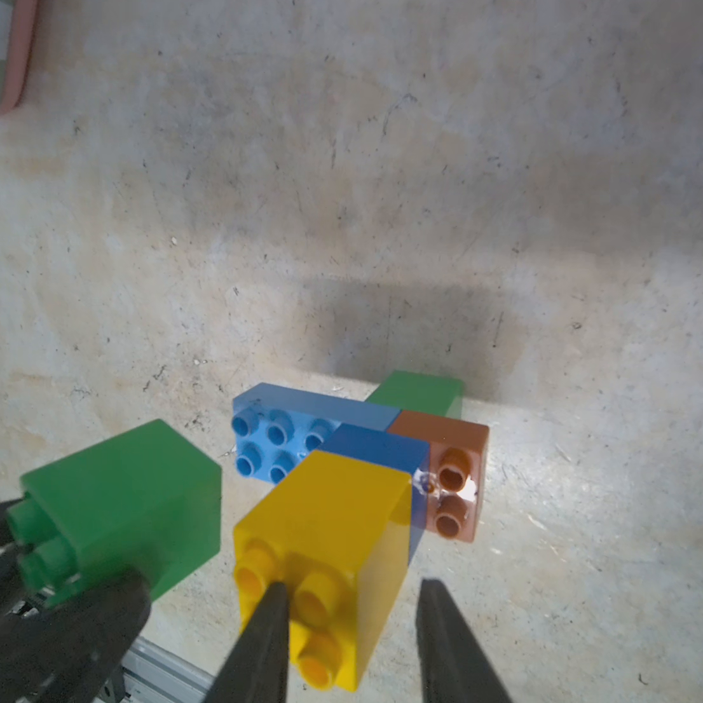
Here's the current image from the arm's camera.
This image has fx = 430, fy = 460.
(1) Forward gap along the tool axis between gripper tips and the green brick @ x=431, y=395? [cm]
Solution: Still 8.7 centimetres.
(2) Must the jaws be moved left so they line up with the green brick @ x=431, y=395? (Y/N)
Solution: N
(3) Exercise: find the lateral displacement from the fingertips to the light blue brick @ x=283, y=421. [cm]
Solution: It's 2.9 centimetres left.
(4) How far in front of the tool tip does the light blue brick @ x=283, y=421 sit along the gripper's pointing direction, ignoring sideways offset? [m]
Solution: The light blue brick @ x=283, y=421 is 0.068 metres ahead.
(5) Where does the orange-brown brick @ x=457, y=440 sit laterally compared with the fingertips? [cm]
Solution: It's 3.1 centimetres right.
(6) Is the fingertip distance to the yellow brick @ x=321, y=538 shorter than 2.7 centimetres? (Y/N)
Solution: Y
